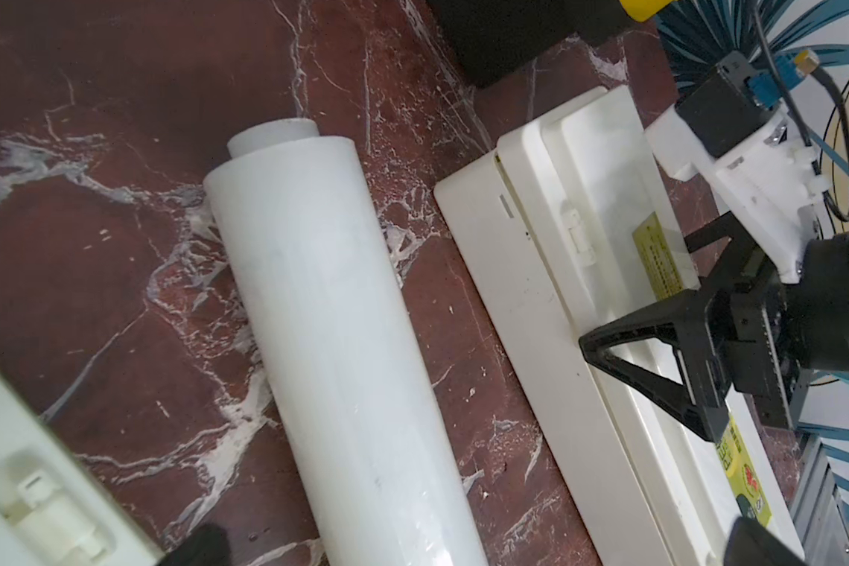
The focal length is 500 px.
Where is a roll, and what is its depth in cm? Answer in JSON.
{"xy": [291, 200], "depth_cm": 20.3}
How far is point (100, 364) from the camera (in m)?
0.204
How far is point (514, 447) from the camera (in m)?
0.336
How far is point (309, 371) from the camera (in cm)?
20.5
